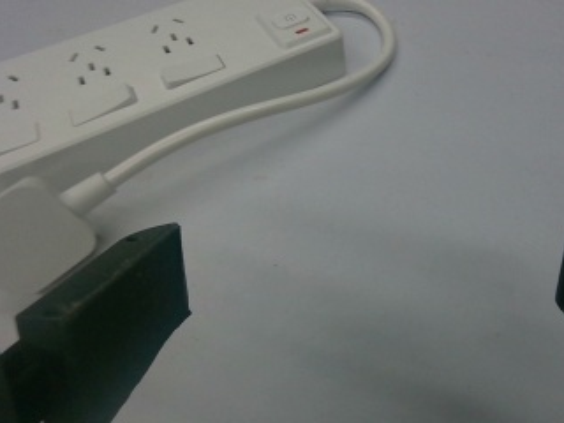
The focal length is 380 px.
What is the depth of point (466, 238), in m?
0.15
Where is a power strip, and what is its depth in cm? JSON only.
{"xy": [69, 106], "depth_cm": 17.8}
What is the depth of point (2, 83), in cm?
19.2
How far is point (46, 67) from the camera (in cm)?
19.7
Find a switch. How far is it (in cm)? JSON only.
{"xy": [115, 99], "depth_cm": 17.5}
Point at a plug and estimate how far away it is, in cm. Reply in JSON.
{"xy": [27, 240], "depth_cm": 13.9}
